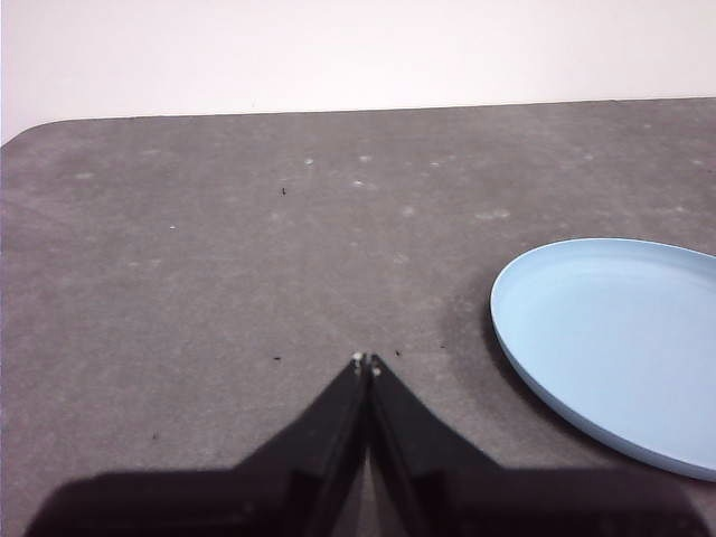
**Question:** What is the distance between the camera and point (87, 247)? Answer in centimeters.
**Answer:** Along the camera's viewing axis, point (87, 247) is 41.1 centimetres out.

**Question:** which is nearer, point (319, 106) or point (316, 222)
**Answer:** Looking at point (319, 106) and point (316, 222), what sits nearer the lens is point (316, 222).

**Question:** How far is point (295, 101) from me, looking through this camera? Answer in centimeters.
**Answer:** From the lens, point (295, 101) is about 73.9 centimetres away.

**Question:** Camera distance of point (201, 454)? Answer in centimeters.
**Answer:** In this image, the depth of point (201, 454) is roughly 24.5 centimetres.

**Question:** How much distance separates the camera from point (641, 303)? Answer in centimeters.
**Answer:** Looking through the camera, point (641, 303) is about 34.2 centimetres away.

